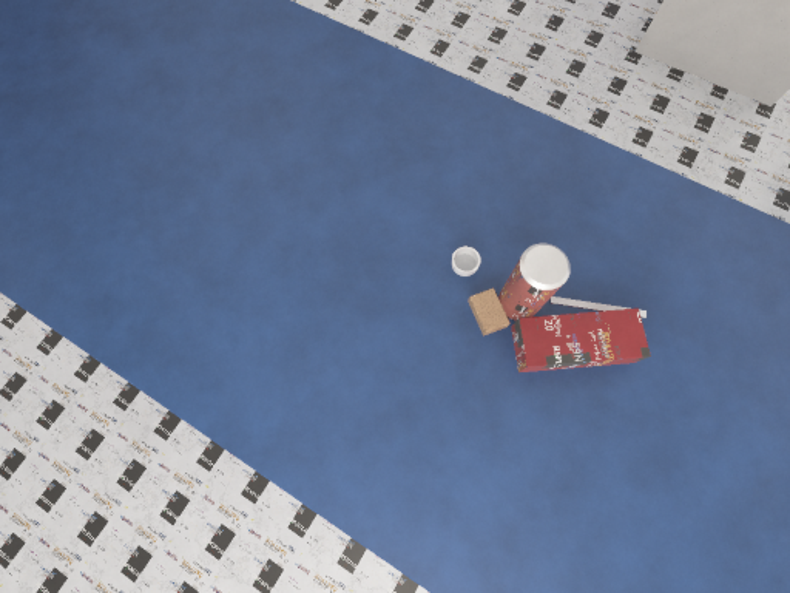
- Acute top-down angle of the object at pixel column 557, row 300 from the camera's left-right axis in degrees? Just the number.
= 10
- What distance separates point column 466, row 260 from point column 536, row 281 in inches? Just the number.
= 6.4
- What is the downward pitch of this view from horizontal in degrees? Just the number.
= 72
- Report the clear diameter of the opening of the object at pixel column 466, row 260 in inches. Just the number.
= 1.3
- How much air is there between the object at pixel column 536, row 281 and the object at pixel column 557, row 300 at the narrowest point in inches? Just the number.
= 0.6
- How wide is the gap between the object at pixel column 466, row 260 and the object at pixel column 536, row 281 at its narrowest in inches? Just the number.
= 1.6
